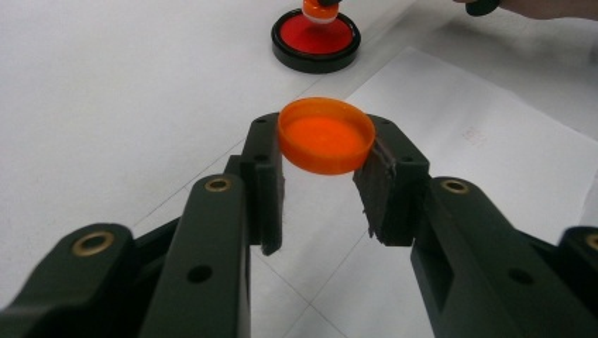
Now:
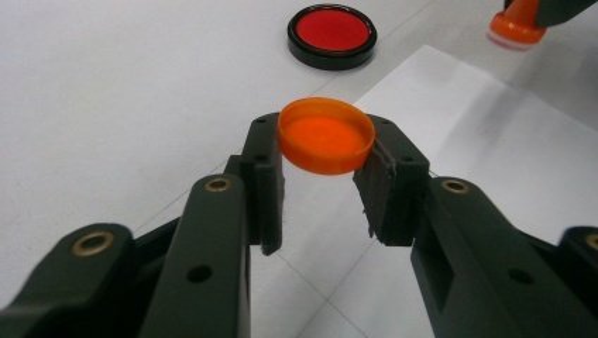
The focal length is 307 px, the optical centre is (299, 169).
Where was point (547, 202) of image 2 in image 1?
[529, 200]
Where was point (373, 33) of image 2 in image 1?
[356, 35]
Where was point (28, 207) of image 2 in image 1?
[8, 217]
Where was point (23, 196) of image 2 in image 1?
[2, 206]
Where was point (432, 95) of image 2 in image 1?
[415, 96]
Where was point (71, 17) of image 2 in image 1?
[54, 24]
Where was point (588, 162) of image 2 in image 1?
[569, 160]
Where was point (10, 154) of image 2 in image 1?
out of view
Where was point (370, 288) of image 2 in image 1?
[353, 290]
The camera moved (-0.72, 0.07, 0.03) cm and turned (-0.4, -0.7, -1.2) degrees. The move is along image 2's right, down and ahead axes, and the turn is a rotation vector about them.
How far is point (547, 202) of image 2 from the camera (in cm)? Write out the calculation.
In image 1: (529, 200)
Lens distortion: small
With the camera's turn undone = (529, 200) rotated by (0.4, 0.7, 1.2) degrees = (534, 203)
Shift in x = 534 − 547 = -13 px
Pixels from centre = 534 − 299 = 235 px
Depth = (focal length × move right − pixels from centre × move ahead) ÷ shift = (307 × (-0.72) − 235 × 0.03) ÷ (-13) = (-221.04 − 7.05) ÷ (-13) = -228.09 ÷ (-13) = 17.5 cm
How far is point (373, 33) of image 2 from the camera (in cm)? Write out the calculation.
In image 1: (356, 35)
Lens distortion: small
With the camera's turn undone = (356, 35) rotated by (0.4, 0.7, 1.2) degrees = (363, 33)
Shift in x = 363 − 373 = -10 px
Pixels from centre = 363 − 299 = 64 px
Depth = (focal length × move right − pixels from centre × move ahead) ÷ shift = (307 × (-0.72) − 64 × 0.03) ÷ (-10) = (-221.04 − 1.92) ÷ (-10) = -222.96 ÷ (-10) = 22.3 cm
